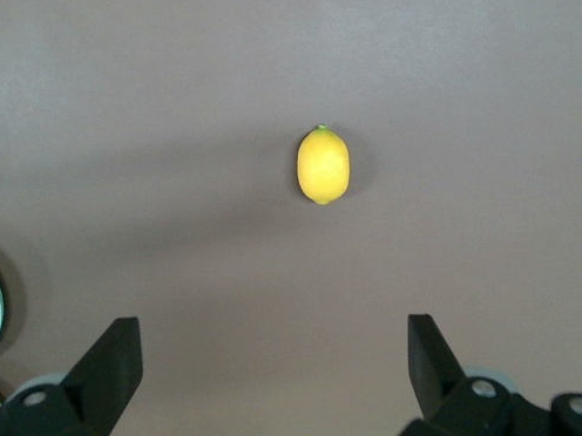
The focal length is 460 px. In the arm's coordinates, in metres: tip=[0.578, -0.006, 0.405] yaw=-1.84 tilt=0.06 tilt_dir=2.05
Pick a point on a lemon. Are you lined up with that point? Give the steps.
Lemon: at (322, 154)
Going straight down, the gripper lands at: (306, 160)
Offset right in the picture ≈ 0.018 m
Offset up in the picture ≈ 0.007 m
Picture right, in the arm's axes = (cos(yaw), sin(yaw)) = (cos(-1.84), sin(-1.84)) = (-0.266, -0.964)
Picture up, in the arm's axes = (-sin(yaw), cos(yaw)) = (0.964, -0.266)
Move = offset right × picture right + offset up × picture up = 0.018 × (-0.266, -0.964) + 0.007 × (0.964, -0.266) = (0.002, -0.019) m
Target = tip + move = (0.578, -0.006) + (0.002, -0.019) = (0.580, -0.025) m
Length of the move = √(0.002² + (-0.019)²) = 0.019 m
Lined up (within 0.02 m)? 0.019 < 0.02, so yes
